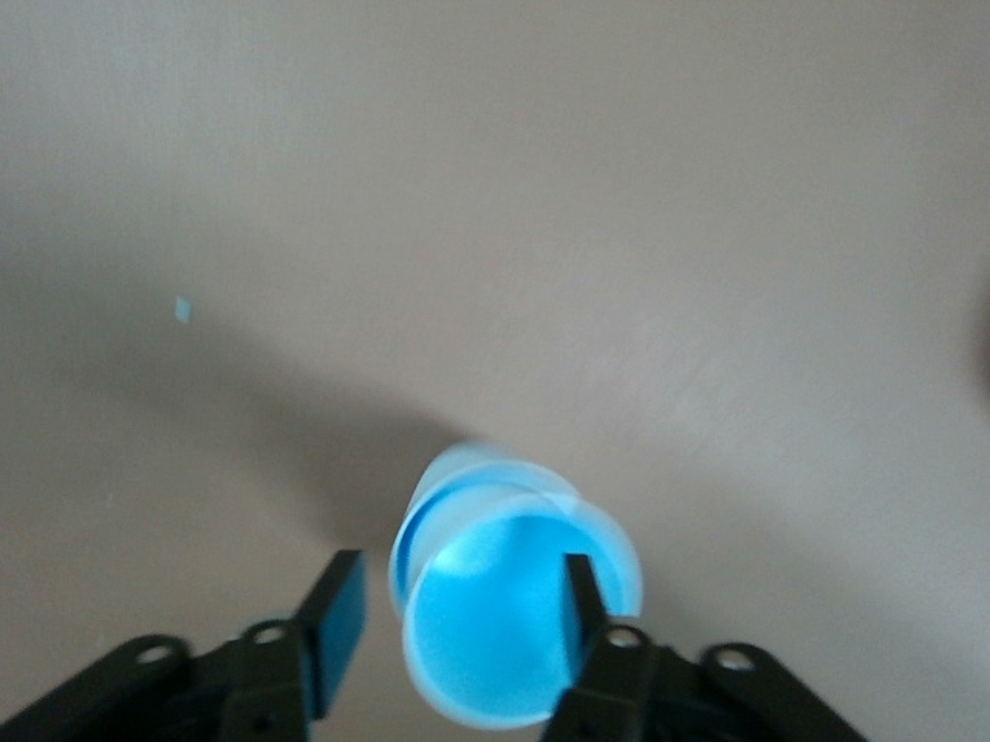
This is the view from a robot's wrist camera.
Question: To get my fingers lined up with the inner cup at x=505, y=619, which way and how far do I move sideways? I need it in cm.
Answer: Right by 1.2 centimetres

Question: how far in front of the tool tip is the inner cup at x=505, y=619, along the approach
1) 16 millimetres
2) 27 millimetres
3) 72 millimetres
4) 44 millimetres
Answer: 3)

